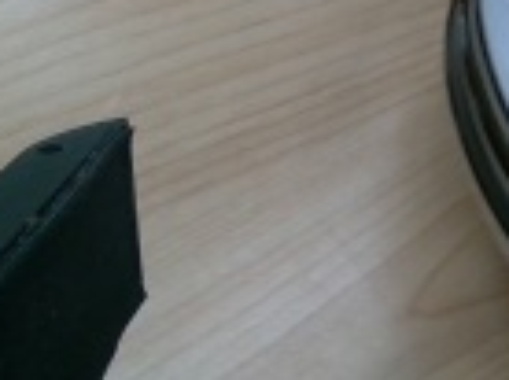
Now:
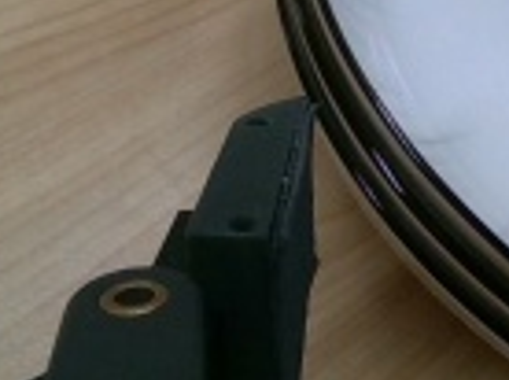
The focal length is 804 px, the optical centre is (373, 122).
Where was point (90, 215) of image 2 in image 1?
[283, 286]
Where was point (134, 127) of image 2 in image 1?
[318, 210]
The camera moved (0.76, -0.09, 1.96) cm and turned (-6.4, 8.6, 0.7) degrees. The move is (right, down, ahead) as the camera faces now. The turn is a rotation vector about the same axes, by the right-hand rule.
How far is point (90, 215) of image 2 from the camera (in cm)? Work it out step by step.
Same point in image 1: (283, 286)
Lens distortion: small
Corrected for the turn = (283, 286) rotated by (6.4, -8.6, -0.7) degrees = (162, 199)
Parallax in x = 162 - 90 = 72 px
Pixels from centre = 162 - 373 = -211 px
Depth = (focal length * move right - pixels from centre * move ahead) / parallax = (804 * 0.76 - (-211) * 1.96) / 72 = (611.04 - (-413.56)) / 72 = 1024.6 / 72 = 14.2 cm
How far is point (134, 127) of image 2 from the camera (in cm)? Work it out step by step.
Same point in image 1: (318, 210)
Lens distortion: small
Corrected for the turn = (318, 210) rotated by (6.4, -8.6, -0.7) degrees = (196, 122)
Parallax in x = 196 - 134 = 62 px
Pixels from centre = 196 - 373 = -177 px
Depth = (focal length * move right - pixels from centre * move ahead) / parallax = (804 * 0.76 - (-177) * 1.96) / 62 = (611.04 - (-346.92)) / 62 = 957.96 / 62 = 15.5 cm
